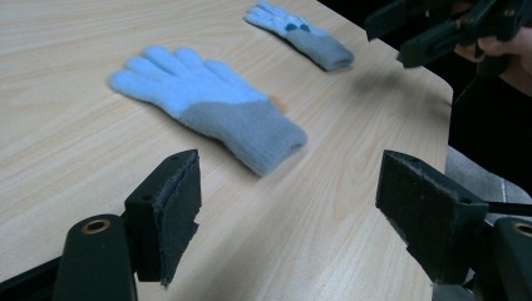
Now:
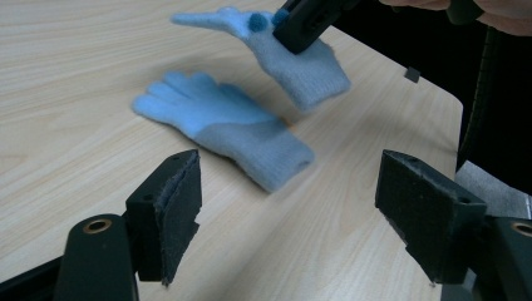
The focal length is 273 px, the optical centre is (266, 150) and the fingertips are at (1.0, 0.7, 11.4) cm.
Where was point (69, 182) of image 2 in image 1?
[36, 165]
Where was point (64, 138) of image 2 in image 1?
[30, 116]
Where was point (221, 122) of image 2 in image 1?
[208, 101]
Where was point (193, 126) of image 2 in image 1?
[178, 104]
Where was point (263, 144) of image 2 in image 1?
[254, 125]
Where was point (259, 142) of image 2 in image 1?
[249, 123]
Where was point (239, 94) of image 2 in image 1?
[227, 72]
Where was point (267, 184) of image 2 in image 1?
[258, 168]
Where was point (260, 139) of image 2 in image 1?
[250, 120]
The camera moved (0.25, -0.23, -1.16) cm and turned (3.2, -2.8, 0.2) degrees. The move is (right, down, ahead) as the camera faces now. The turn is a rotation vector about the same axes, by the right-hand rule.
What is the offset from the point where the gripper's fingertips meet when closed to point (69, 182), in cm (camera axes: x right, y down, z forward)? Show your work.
Match in image 1: (36, 165)
Lens distortion: small
With the camera's turn undone = (36, 165) rotated by (-3.2, 2.8, -0.2) degrees = (57, 180)
Shift in x = 57 - 69 = -12 px
Pixels from centre = 57 - 266 = -209 px
Depth = (focal length * move right - pixels from centre * move ahead) / shift = (273 * 0.25 - (-209) * (-1.16)) / (-12) = (68.25 - 242.44) / (-12) = -174.19 / (-12) = 14.5 cm
Right of the camera = (x - centre x) * depth / focal length = (69 - 266) * 14.5 / 273 = -10.5 cm
Down from the camera = (y - centre y) * depth / focal length = (182 - 150) * 14.5 / 273 = 1.7 cm
From the fingertips = (right, down, depth) - fingertips = (-10.5, 1.7, 14.5) - (1.0, 0.7, 11.4) = (-11.5, 1.0, 3.1) cm
If I closed now, would that point be between the fingertips? no
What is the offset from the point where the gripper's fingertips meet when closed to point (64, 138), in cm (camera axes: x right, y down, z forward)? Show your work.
Match in image 1: (30, 116)
Lens distortion: small
With the camera's turn undone = (30, 116) rotated by (-3.2, 2.8, -0.2) degrees = (53, 133)
Shift in x = 53 - 64 = -11 px
Pixels from centre = 53 - 266 = -213 px
Depth = (focal length * move right - pixels from centre * move ahead) / shift = (273 * 0.25 - (-213) * (-1.16)) / (-11) = (68.25 - 247.08) / (-11) = -178.83 / (-11) = 16.3 cm
Right of the camera = (x - centre x) * depth / focal length = (64 - 266) * 16.3 / 273 = -12.1 cm
Down from the camera = (y - centre y) * depth / focal length = (138 - 150) * 16.3 / 273 = -0.7 cm
From the fingertips = (right, down, depth) - fingertips = (-12.1, -0.7, 16.3) - (1.0, 0.7, 11.4) = (-13.1, -1.4, 4.9) cm
If I closed now, would that point be between the fingertips? no
